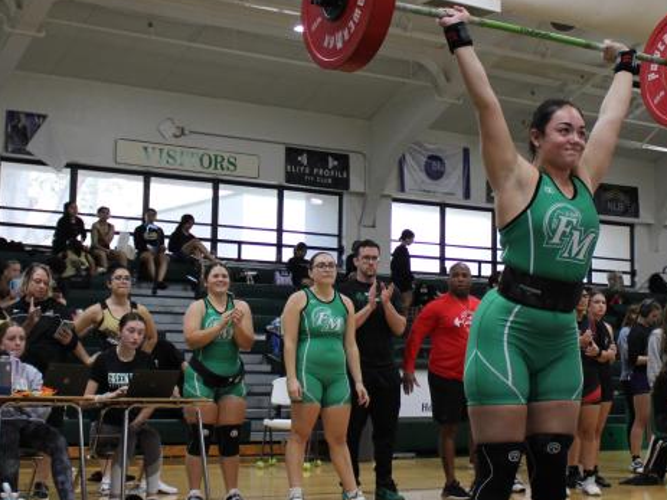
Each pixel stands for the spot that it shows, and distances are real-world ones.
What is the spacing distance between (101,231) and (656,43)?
34.8 ft

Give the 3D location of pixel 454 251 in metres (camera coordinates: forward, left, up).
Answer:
(19.15, -2.05, -0.02)

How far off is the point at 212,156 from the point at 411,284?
15.2 feet

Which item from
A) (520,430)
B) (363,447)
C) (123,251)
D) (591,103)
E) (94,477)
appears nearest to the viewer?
(520,430)

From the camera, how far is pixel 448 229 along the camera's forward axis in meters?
19.2

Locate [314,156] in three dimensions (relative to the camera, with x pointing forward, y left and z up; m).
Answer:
(17.79, 0.29, 1.47)

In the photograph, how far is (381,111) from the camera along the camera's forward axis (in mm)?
18015

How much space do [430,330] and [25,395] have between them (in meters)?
2.77

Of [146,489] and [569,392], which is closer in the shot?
[569,392]

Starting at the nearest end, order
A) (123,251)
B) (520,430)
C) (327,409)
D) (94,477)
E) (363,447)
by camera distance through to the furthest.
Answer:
(520,430) → (327,409) → (94,477) → (363,447) → (123,251)

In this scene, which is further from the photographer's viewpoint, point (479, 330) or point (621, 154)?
point (621, 154)

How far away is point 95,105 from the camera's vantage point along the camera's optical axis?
16.2 metres

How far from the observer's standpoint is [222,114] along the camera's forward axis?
17121mm

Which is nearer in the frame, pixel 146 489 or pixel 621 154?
pixel 146 489

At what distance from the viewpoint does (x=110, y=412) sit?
268 inches

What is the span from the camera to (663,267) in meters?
20.7

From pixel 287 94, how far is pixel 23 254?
4944 millimetres

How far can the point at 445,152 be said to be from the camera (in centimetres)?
1888

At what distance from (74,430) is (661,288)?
12.7m

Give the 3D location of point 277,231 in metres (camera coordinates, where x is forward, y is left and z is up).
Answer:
(17.69, 0.87, 0.29)

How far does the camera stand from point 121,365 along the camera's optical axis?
6.65 m

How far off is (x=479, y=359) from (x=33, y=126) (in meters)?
13.5

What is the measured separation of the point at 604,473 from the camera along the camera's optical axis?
9758mm
